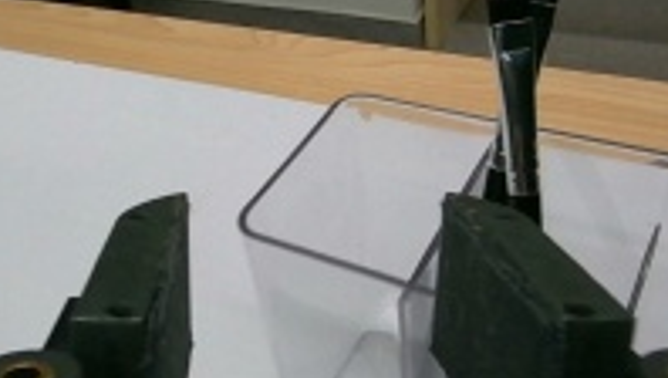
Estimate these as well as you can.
how much behind the point at column 59, row 237 is the point at column 210, row 11 Roughly 135.2 cm.
Which lies at a shorter distance from the camera: the point at column 366, row 123 or the point at column 170, row 62? Going with the point at column 366, row 123.
More than 29 cm between the camera and the point at column 264, row 268? (yes/no) no
Need to know the nearer one: the point at column 224, row 224 or the point at column 11, row 102. The point at column 224, row 224 is closest.
